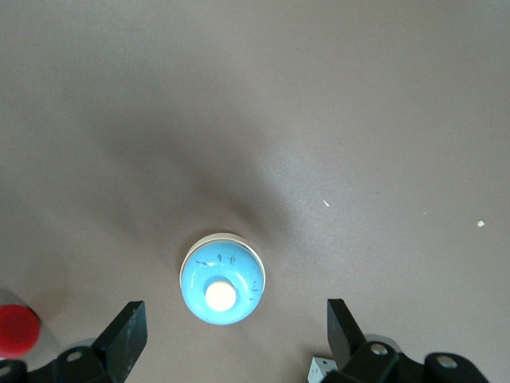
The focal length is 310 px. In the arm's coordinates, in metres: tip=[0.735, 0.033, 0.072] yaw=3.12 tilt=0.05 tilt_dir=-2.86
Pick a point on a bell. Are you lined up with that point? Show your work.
Bell: pixel (222, 279)
Going straight down, the gripper lands at: (237, 277)
Gap right in the picture: about -0.010 m
Gap up in the picture: about 0.000 m
Picture right, in the arm's axes = (cos(yaw), sin(yaw)) = (cos(3.12), sin(3.12)) = (-1.000, 0.022)
Picture up, in the arm's axes = (-sin(yaw), cos(yaw)) = (-0.022, -1.000)
Move = gap right * picture right + gap up * picture up = -0.010 * (-1.000, 0.022) + 0.000 * (-0.022, -1.000) = (0.010, 0.000) m
New position = tip + move = (0.735, 0.033) + (0.010, 0.000) = (0.745, 0.033) m
Length of the move = sqrt(0.010^2 + 0.000^2) = 0.010 m
Lined up (within 0.02 m)? 0.010 < 0.02, so yes
